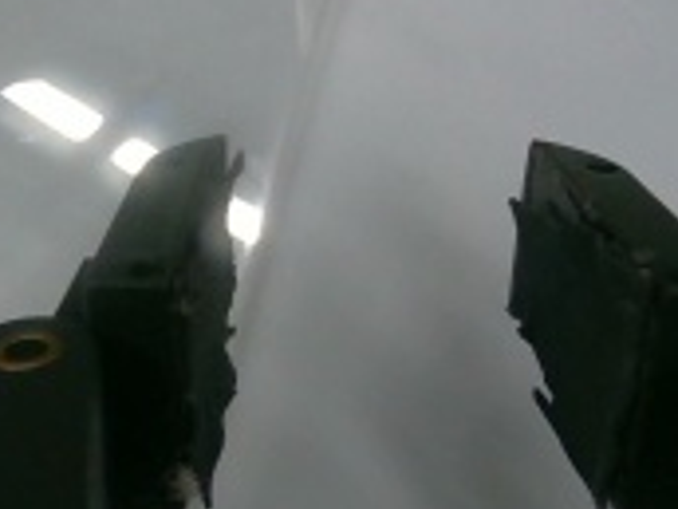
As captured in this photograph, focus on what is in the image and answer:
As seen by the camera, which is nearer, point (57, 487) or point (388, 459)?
point (57, 487)

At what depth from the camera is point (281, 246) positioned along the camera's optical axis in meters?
0.167

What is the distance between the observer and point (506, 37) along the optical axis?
0.193m

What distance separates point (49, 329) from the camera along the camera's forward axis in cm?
7.3

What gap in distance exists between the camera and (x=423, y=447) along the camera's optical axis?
0.152 m

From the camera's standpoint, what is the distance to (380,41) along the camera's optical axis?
0.191 metres

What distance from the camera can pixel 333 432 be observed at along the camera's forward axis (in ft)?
0.499

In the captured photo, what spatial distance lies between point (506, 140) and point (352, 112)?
0.033 meters

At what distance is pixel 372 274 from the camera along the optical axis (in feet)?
0.544

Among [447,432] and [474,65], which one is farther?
[474,65]

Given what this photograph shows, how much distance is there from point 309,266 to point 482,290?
0.109 feet

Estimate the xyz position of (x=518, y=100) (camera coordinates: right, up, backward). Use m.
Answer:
(0.039, 0.033, -0.185)

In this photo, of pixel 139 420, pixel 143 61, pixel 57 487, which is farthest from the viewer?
pixel 143 61

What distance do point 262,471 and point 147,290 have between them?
0.082 metres

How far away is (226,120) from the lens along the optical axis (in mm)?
180

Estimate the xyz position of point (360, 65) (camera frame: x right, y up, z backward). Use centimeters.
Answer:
(0.5, 4.2, -18.8)

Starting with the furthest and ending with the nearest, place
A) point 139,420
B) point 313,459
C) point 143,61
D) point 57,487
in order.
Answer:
point 143,61, point 313,459, point 139,420, point 57,487

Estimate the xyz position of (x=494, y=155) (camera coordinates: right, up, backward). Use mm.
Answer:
(32, 21, -179)

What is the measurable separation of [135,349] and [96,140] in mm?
111

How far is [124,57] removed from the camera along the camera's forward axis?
0.186m

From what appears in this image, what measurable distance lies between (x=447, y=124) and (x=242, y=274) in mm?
55

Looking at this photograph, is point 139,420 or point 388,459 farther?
point 388,459

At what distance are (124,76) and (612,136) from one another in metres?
0.106
